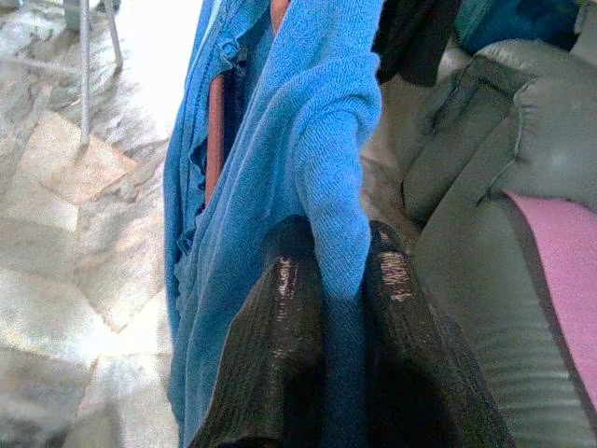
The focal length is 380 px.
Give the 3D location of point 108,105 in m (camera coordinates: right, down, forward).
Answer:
(-0.605, -0.355, 1.196)

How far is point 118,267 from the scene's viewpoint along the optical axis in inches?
34.34

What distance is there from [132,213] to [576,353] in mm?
944

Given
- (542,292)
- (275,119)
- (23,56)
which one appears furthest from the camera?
(23,56)

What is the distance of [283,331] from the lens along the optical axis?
6.0cm

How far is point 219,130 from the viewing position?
161 mm

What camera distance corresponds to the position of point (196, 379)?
0.379 feet

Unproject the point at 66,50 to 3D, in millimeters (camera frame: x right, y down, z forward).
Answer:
(-809, -580, 1310)

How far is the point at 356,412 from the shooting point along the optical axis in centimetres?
6.7

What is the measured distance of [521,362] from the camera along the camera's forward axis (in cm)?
53.8

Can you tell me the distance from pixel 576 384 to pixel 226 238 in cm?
57.8

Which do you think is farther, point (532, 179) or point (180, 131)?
point (532, 179)

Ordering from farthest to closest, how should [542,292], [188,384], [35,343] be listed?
[35,343]
[542,292]
[188,384]

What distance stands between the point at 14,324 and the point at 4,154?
48.5 centimetres

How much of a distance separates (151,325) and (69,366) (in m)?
0.163

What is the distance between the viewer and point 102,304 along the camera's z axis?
0.814 m

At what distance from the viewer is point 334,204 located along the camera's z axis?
7.3 cm

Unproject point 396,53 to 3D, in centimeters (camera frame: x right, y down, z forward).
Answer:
(20.0, -33.7, 77.4)

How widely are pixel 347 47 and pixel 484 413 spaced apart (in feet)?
0.269

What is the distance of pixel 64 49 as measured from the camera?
131.1 centimetres

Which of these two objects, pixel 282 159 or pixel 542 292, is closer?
pixel 282 159

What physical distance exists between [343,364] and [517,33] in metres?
1.105

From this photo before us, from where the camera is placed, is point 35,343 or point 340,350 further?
point 35,343
